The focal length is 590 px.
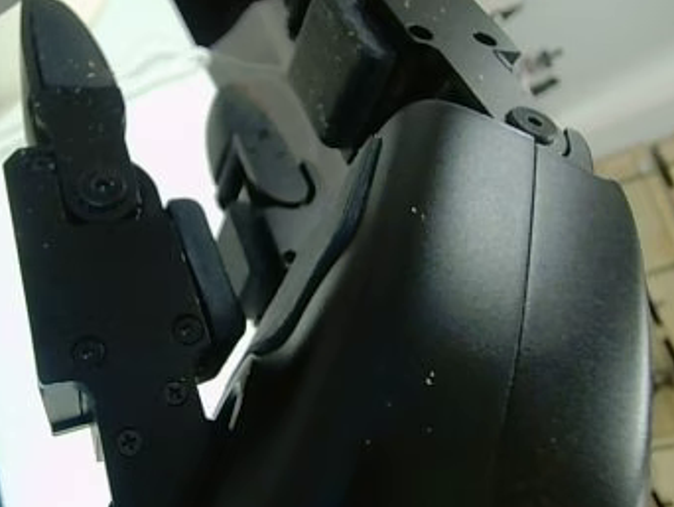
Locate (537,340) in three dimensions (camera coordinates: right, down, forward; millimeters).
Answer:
(22, 10, 72)

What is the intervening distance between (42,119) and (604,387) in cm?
8.2

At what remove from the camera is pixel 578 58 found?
3.223m

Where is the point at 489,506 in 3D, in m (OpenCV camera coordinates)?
(0.014, 0.025, 0.062)

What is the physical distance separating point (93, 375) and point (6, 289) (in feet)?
0.877

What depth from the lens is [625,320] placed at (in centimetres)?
7.8

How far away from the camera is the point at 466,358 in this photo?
0.067 metres

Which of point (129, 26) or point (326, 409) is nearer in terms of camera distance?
point (326, 409)

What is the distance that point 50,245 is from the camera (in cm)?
7.4

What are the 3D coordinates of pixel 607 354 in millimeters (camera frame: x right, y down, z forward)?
(30, 11, 75)

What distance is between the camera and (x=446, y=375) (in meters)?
0.065

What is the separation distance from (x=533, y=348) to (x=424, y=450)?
18 millimetres

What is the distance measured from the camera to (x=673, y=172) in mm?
2780

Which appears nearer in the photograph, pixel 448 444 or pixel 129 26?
pixel 448 444

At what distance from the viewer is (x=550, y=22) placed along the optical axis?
10.641 feet

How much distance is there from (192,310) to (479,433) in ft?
0.121

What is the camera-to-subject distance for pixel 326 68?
0.330ft

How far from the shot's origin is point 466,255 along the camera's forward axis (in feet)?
0.236
